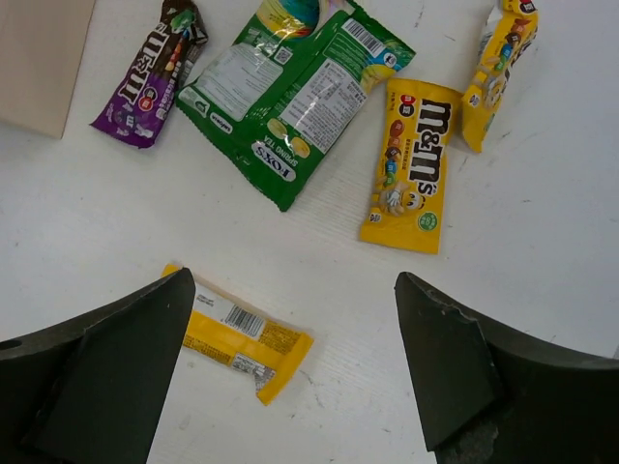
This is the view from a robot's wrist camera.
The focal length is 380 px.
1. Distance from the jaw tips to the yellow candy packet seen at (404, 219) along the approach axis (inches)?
5.1 inches
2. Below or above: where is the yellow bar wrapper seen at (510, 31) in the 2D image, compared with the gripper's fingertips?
above
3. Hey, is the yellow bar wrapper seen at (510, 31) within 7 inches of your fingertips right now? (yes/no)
no
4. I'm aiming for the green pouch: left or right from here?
left
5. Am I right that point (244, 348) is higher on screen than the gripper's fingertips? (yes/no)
no
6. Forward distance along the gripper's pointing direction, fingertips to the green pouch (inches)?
7.7 inches
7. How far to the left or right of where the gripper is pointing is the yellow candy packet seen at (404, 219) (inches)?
3.3 inches right
